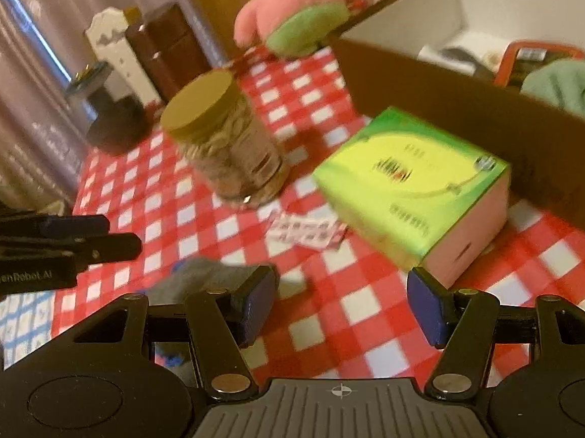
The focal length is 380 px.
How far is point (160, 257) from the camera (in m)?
0.42
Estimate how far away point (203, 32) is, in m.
0.68
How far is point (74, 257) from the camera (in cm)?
17.4
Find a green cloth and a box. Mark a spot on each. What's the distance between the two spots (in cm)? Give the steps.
Green cloth: at (298, 37), depth ≈ 58.7 cm
Box: at (418, 191), depth ≈ 26.0 cm
Difference across the image ≈ 27.7 cm
Depth difference = 58.7 − 26.0 = 32.7 cm
Straight-line distance = √(difference across the image² + depth difference²) = √(27.7² + 32.7²) = 42.9 cm
